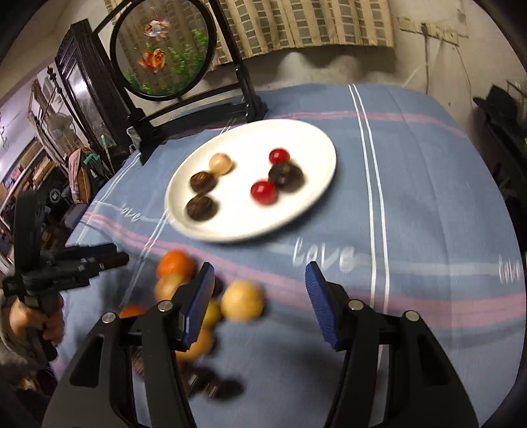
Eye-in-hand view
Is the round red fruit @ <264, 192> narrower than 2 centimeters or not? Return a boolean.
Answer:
false
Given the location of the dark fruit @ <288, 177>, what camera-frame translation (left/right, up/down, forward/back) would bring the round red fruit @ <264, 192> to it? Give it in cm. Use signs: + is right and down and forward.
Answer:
(3, -2, 0)
